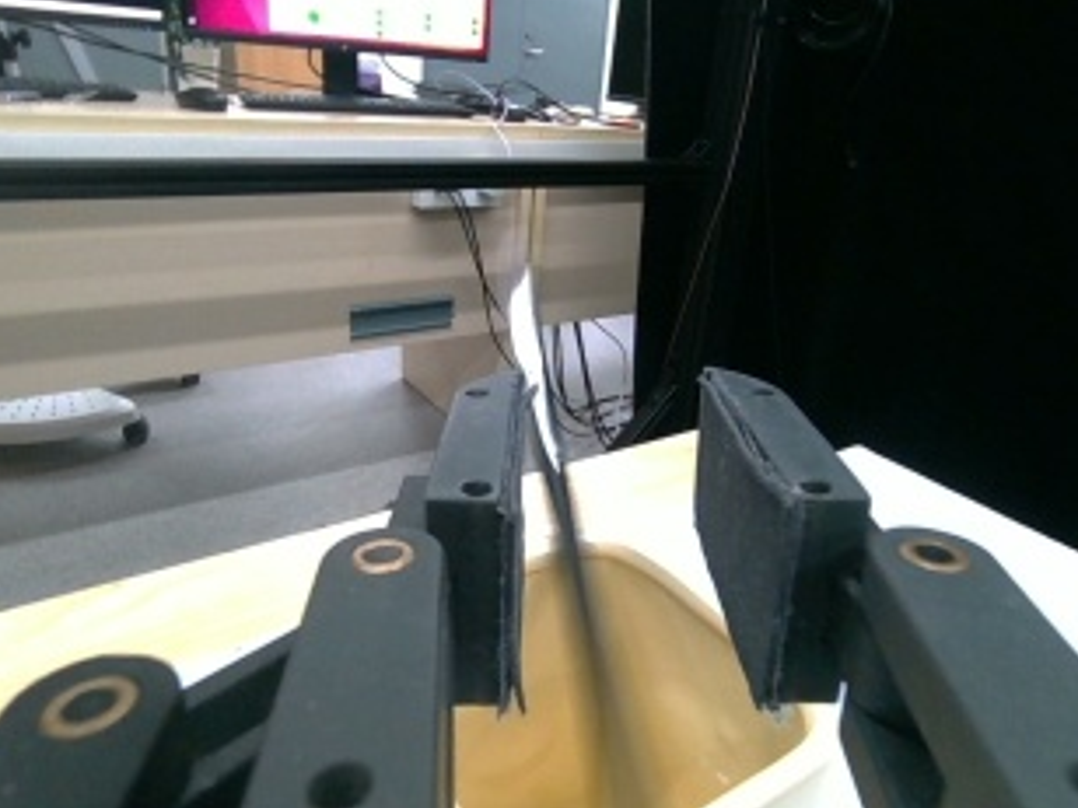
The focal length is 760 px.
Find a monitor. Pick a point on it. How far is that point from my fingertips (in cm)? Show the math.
Where the fingertips would meet: pixel (601, 441), depth ≈ 11.4 cm
Monitor: pixel (348, 15), depth ≈ 153.6 cm
Forward = object depth − fingertip depth = 153.6 − 11.4 = 142.2 cm
Right of the fingertips ≈ -39.4 cm
Down from the fingertips ≈ -77.2 cm
Distance = √(forward² + right² + down²) = √(142.2² + (-39.4)² + (-77.2)²) = 166.5 cm
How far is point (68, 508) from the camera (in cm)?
148.6
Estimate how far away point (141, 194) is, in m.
0.868
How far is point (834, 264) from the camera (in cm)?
140.5
